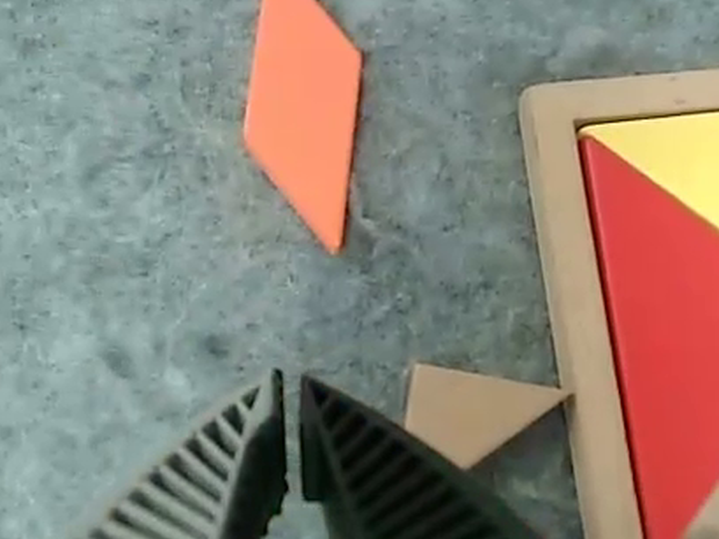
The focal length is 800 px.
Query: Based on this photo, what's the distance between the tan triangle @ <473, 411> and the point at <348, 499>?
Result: 71 mm or so.
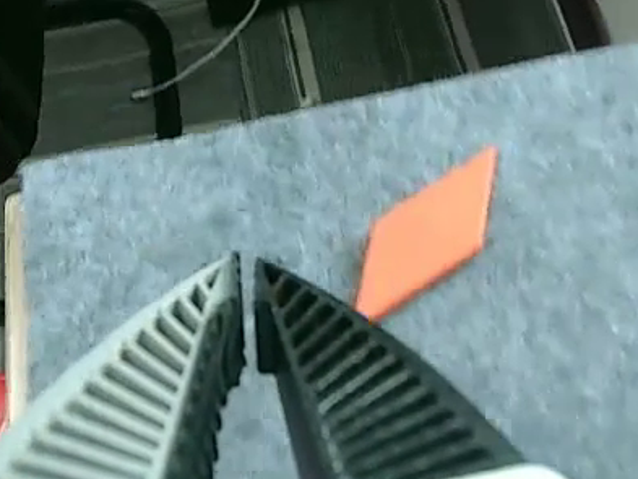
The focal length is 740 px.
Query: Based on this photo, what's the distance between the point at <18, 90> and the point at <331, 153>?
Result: 475 mm or so.
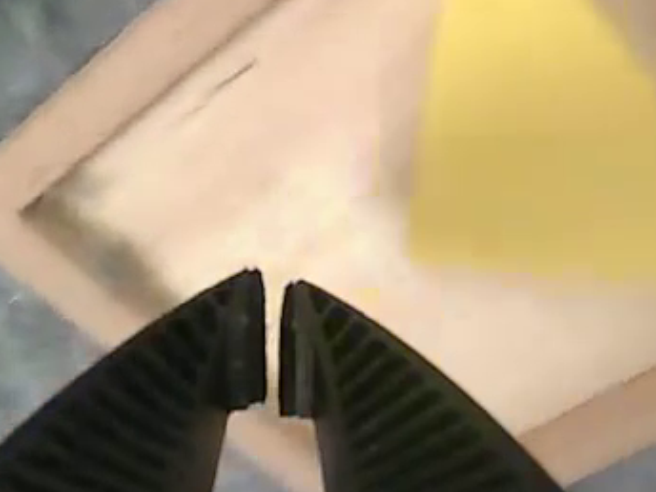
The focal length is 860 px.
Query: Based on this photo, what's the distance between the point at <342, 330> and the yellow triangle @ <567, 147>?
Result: 60 mm or so.
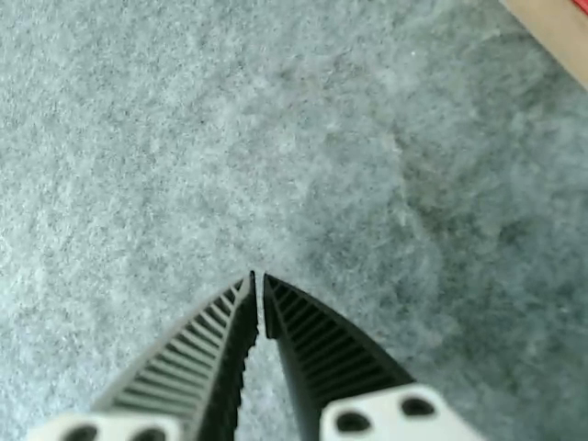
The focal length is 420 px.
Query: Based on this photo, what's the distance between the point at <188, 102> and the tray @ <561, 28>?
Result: 133 mm or so.
